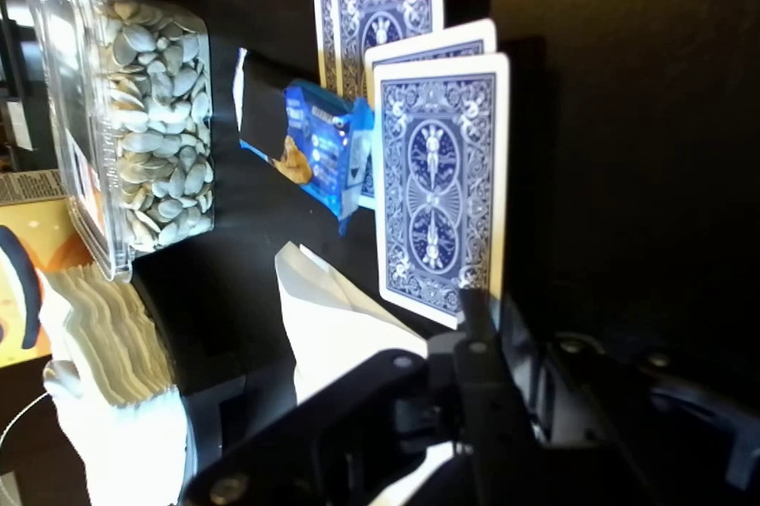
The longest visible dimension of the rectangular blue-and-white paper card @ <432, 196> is 9.4 cm.
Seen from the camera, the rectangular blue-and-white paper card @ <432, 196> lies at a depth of 19.0 cm.
